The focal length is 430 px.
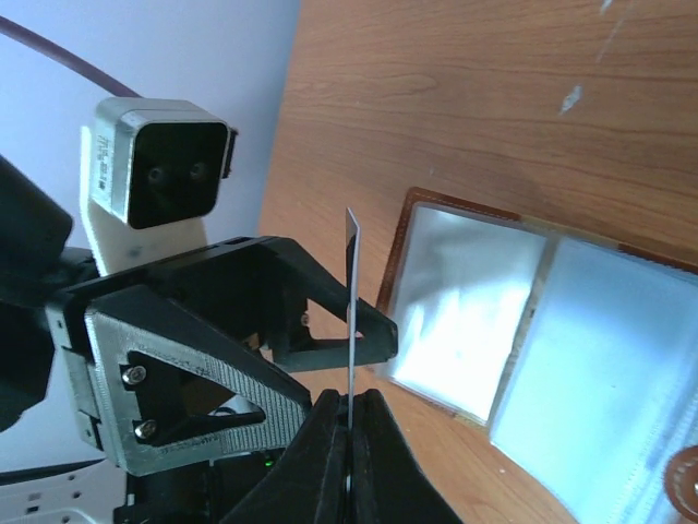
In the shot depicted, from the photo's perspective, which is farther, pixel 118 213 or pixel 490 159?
pixel 490 159

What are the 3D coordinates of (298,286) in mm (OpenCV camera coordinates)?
(-23, 12, 192)

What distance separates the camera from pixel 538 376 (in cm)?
17.3

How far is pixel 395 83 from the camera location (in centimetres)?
31.0

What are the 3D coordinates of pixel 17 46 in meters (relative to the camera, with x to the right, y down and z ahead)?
(-0.374, -0.241, 0.478)

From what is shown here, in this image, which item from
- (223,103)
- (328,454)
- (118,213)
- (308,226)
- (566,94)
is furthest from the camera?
(223,103)

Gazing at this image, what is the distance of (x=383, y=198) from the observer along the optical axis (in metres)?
0.314

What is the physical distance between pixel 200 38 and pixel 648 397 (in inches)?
23.58

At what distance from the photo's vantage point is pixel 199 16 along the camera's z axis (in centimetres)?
53.6

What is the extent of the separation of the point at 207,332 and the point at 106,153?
0.069 metres

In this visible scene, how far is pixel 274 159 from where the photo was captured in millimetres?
561

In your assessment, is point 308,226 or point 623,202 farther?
point 308,226

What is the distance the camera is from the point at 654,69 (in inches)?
6.08

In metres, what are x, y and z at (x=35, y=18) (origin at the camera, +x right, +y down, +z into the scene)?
(-0.352, -0.271, 0.475)

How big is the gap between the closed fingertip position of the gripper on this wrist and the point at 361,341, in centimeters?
8.0

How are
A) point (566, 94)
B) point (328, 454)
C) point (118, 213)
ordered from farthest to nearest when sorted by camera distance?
point (566, 94), point (118, 213), point (328, 454)

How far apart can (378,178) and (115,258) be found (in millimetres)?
201

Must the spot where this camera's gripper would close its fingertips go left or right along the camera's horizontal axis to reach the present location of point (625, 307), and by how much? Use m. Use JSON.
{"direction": "right", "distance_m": 0.093}

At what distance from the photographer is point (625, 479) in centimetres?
14.2

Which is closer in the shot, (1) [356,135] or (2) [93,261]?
(2) [93,261]

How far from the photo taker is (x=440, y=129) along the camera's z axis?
0.262m

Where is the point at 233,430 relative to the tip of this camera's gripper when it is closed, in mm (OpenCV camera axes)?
(-37, 21, 38)

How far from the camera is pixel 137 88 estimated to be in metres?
0.538

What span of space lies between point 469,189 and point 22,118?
21.42 inches

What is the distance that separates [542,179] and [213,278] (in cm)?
15.3

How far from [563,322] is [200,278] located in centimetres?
14.6

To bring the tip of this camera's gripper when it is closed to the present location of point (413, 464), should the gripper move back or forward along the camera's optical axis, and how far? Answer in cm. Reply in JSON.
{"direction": "back", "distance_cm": 3.4}
